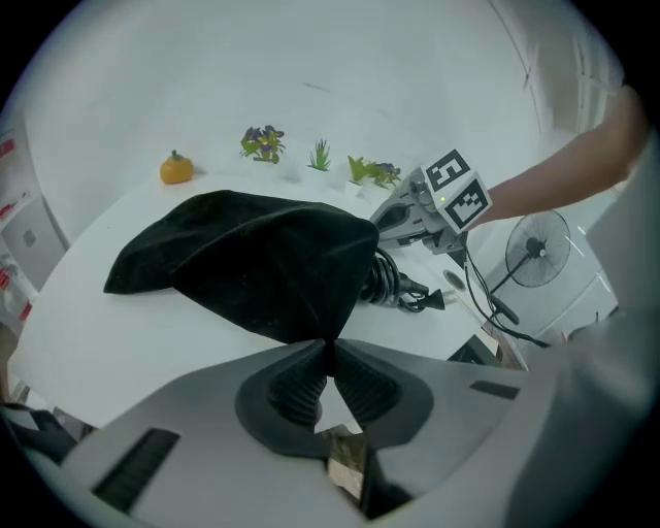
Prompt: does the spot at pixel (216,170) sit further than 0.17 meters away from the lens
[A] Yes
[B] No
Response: A

